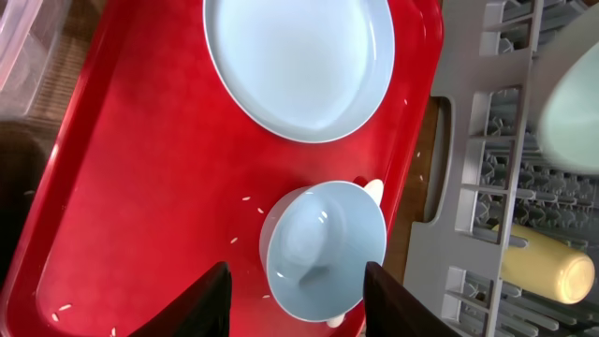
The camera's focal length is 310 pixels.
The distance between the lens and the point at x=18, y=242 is 180 mm.
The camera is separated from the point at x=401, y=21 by 327 mm.
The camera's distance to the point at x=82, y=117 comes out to 194 mm.
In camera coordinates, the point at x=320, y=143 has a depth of 291 mm.
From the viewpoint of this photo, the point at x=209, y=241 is 247 mm away.
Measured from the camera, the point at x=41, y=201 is 182 mm away.
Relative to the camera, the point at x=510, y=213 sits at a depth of 281 mm.
